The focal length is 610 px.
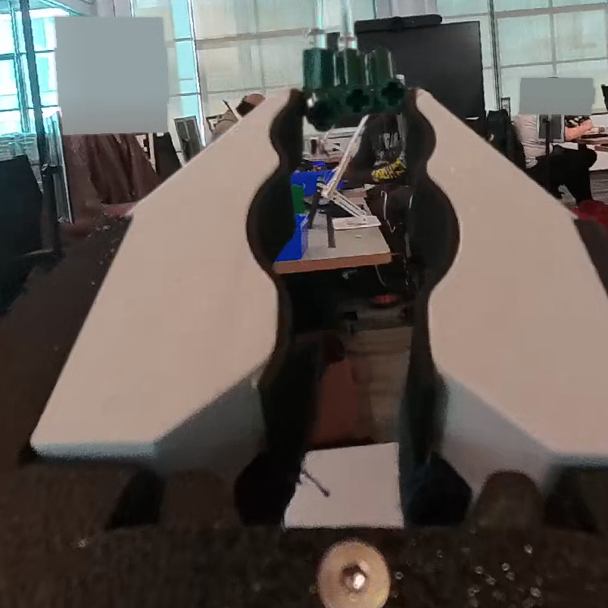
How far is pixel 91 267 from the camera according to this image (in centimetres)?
8.8

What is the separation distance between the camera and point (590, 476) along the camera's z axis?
0.07 meters

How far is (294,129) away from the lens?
12.2 cm

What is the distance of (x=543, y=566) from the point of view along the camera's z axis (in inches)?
2.21
